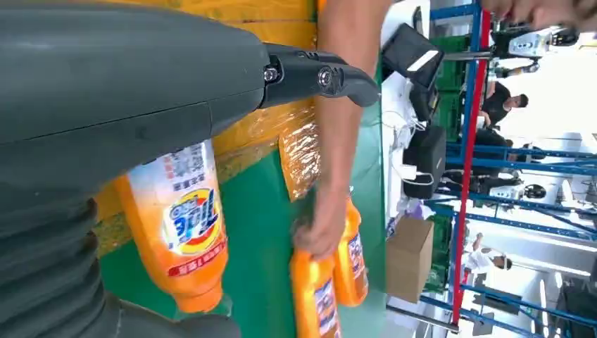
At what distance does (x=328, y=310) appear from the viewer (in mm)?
532

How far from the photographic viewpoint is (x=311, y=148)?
546 mm

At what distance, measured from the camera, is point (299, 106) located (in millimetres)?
498

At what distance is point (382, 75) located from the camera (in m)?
0.800

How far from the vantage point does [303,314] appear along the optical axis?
0.511 meters

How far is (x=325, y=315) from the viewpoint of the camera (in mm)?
525

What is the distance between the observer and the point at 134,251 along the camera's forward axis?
0.991ft

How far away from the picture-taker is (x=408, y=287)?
39.91 inches

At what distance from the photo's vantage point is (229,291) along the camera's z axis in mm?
421
